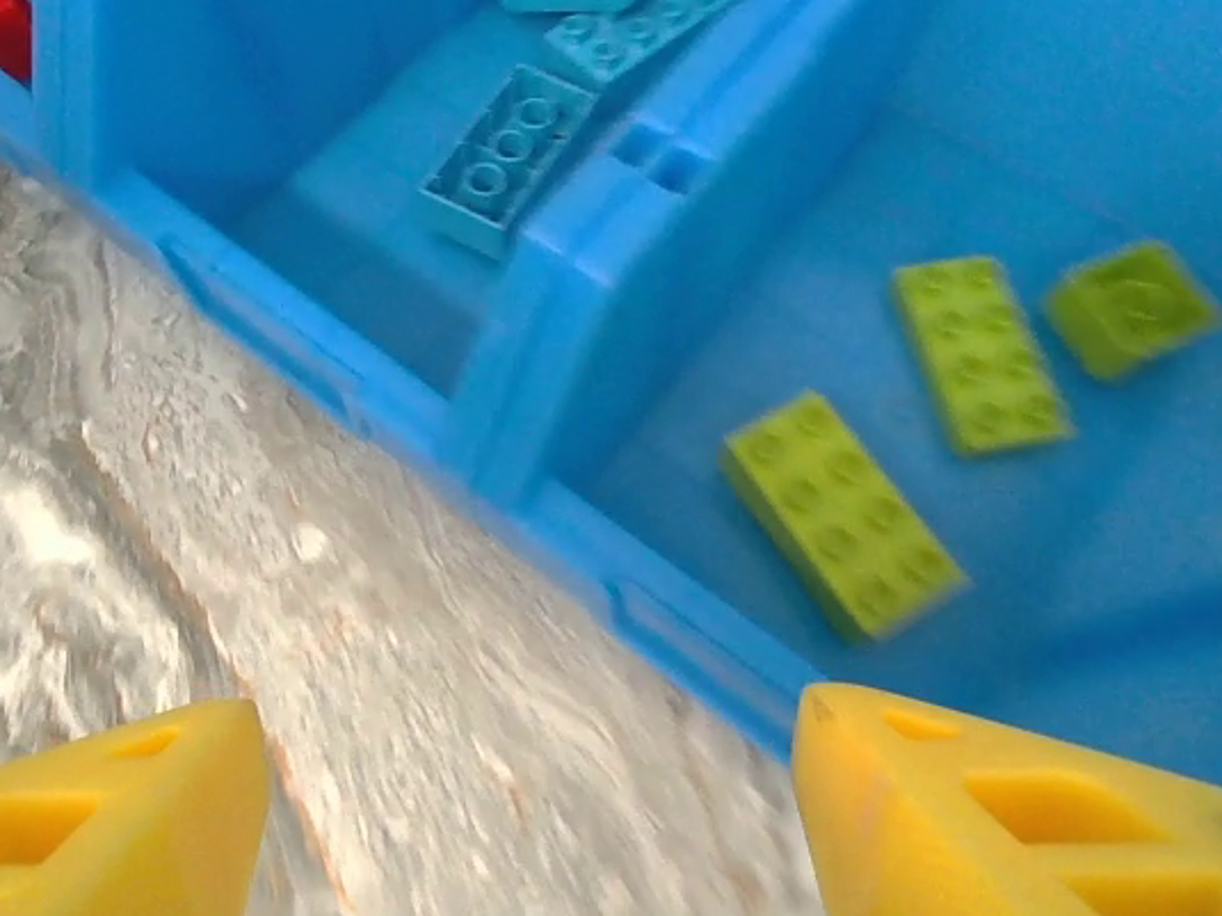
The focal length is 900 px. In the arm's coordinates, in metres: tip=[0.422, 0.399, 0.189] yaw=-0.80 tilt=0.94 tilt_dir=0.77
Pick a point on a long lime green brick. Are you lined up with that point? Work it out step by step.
Long lime green brick: at (873, 565)
Going straight down, the gripper lands at: (531, 824)
Error right in the picture ≈ 0.092 m
Error up in the picture ≈ 0.059 m
Picture right, in the arm's axes = (cos(yaw), sin(yaw)) = (cos(-0.80), sin(-0.80)) = (0.697, -0.717)
Picture up, in the arm's axes = (-sin(yaw), cos(yaw)) = (0.717, 0.697)
Move = error right × picture right + error up × picture up = 0.092 × (0.697, -0.717) + 0.059 × (0.717, 0.697) = (0.106, -0.025) m
Target = tip + move = (0.422, 0.399) + (0.106, -0.025) = (0.528, 0.374) m
Distance to move = √(0.106² + (-0.025)²) = 0.109 m
Lined up (within 0.02 m)? 0.109 ≥ 0.02, so no
